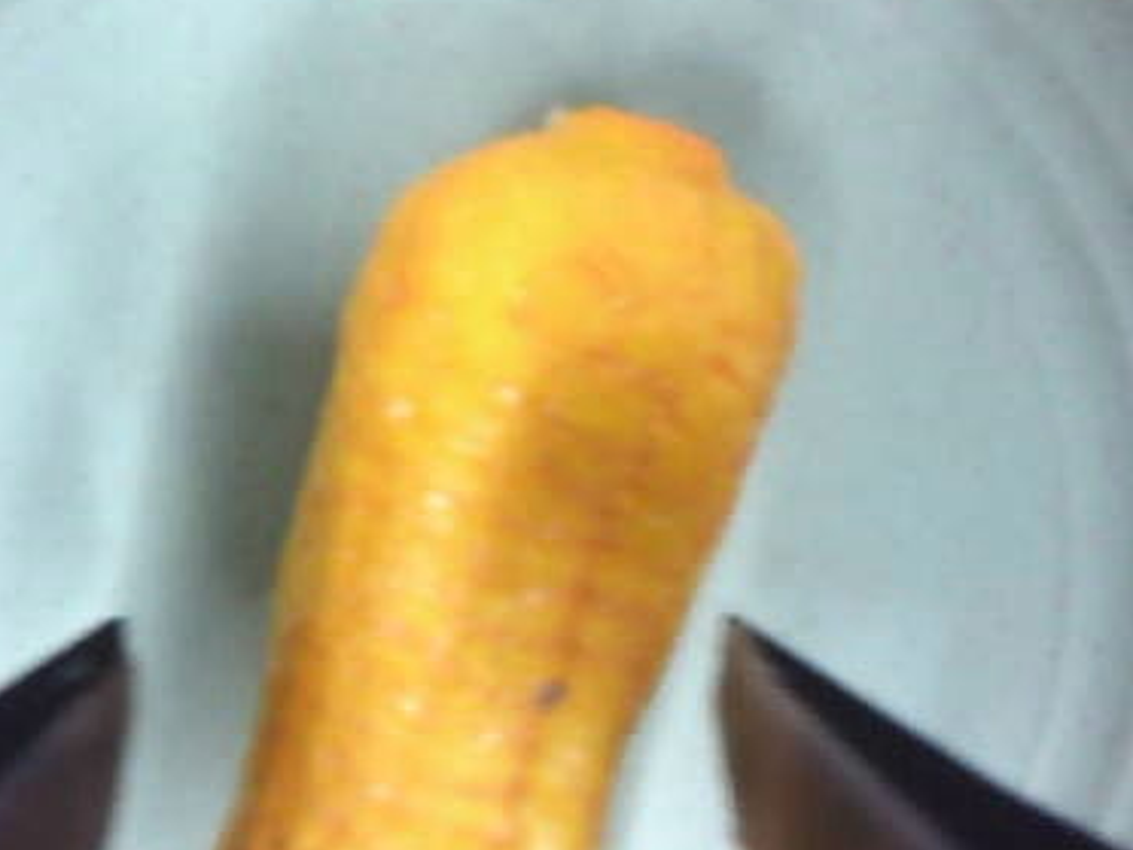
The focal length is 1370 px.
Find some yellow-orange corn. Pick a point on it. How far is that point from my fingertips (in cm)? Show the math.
Where the fingertips would meet: pixel (427, 653), depth ≈ 13.4 cm
Yellow-orange corn: pixel (571, 315), depth ≈ 11.1 cm
Forward = object depth − fingertip depth = 11.1 − 13.4 = -2.3 cm
Right of the fingertips ≈ 1.2 cm
Down from the fingertips ≈ -3.2 cm
Total distance = √(forward² + right² + down²) = √((-2.3)² + 1.2² + (-3.2)²) = 4.1 cm
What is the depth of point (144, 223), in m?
0.147
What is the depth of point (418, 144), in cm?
14.7
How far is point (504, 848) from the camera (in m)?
0.115
